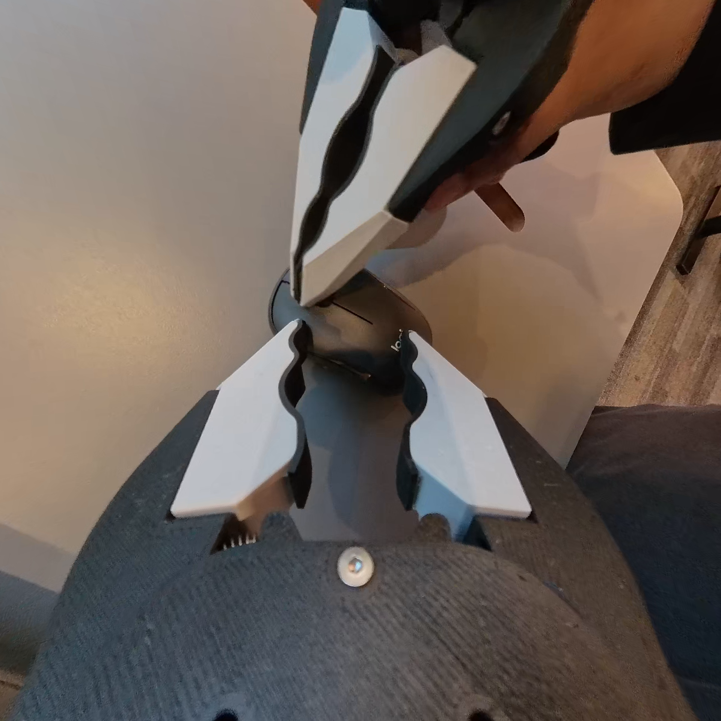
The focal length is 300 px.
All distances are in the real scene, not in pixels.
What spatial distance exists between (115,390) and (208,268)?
0.245 ft

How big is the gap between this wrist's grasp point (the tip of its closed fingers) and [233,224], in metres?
0.090

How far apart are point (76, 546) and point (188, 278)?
13.8cm

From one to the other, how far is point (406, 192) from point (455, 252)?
130mm

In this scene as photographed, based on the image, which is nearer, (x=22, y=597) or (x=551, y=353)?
(x=22, y=597)

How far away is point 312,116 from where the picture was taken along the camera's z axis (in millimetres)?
117

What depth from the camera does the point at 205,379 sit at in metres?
0.160

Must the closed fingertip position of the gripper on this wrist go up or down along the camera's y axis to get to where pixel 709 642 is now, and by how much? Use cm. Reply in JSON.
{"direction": "down", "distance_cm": 14.6}

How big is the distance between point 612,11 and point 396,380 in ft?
0.472

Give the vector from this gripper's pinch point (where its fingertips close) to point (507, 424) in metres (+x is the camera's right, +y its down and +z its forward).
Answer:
(0.040, 0.032, -0.070)

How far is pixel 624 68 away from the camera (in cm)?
9.6

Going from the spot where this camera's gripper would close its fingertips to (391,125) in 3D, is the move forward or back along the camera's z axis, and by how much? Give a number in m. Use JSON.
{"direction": "back", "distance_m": 0.057}

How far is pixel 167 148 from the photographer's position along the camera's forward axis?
15.1 centimetres

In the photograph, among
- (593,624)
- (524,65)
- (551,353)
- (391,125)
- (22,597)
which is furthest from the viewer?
(551,353)

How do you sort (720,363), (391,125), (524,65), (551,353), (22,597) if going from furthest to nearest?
(720,363) > (551,353) > (22,597) > (391,125) > (524,65)

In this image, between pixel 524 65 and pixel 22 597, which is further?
pixel 22 597

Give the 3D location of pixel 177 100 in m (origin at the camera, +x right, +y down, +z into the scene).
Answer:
(-0.092, -0.130, 0.152)

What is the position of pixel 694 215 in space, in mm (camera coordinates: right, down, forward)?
(1752, -762, 1588)

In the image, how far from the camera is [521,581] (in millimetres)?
49

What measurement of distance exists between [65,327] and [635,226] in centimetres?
42.5

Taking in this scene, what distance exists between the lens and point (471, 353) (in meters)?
0.219

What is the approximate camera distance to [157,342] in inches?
5.98

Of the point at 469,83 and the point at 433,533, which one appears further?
the point at 469,83

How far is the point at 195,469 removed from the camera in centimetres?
7.0

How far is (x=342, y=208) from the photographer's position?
0.112m

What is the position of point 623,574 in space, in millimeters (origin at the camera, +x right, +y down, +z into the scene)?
(46, 38, 53)

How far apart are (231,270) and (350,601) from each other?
0.160 metres
